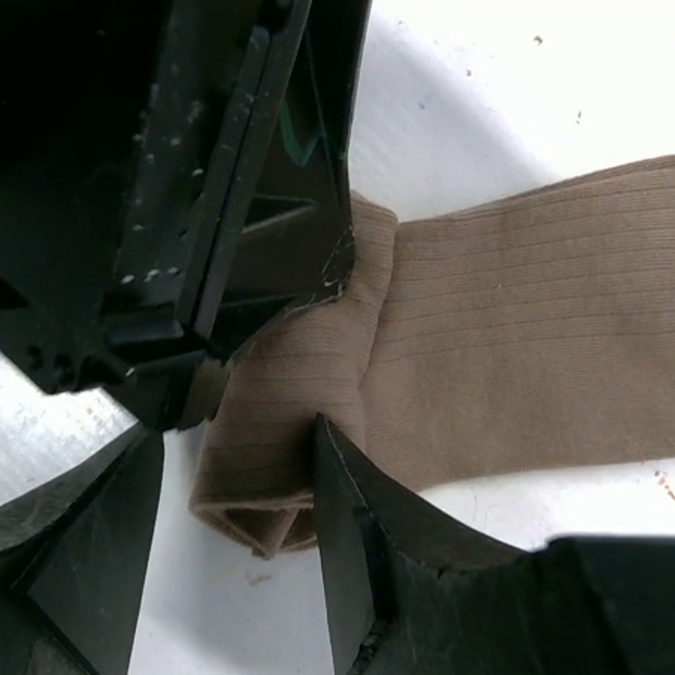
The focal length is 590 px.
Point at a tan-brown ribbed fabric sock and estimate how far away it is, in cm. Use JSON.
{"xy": [536, 329], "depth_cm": 16.7}
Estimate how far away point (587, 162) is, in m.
0.172
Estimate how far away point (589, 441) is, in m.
0.170
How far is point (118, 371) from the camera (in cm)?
6.6
